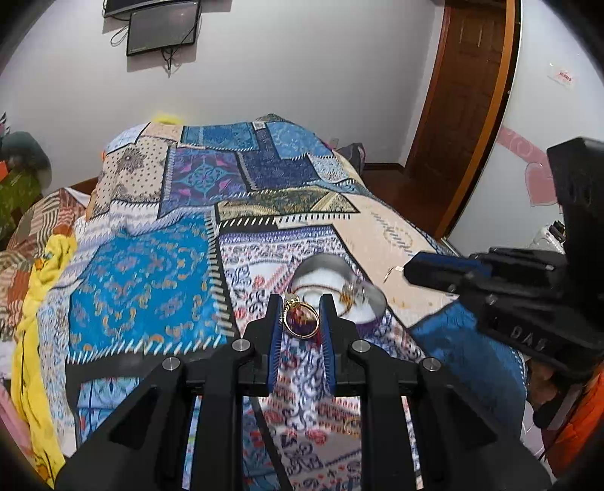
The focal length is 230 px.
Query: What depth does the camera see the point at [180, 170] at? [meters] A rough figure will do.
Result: 0.50 meters
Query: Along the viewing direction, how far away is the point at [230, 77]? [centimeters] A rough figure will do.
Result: 107 centimeters
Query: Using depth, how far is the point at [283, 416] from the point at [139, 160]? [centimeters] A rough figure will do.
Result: 61 centimeters
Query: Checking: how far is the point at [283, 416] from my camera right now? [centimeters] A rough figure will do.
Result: 15 centimeters
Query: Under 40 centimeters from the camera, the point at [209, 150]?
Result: no
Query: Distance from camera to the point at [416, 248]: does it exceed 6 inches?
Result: yes
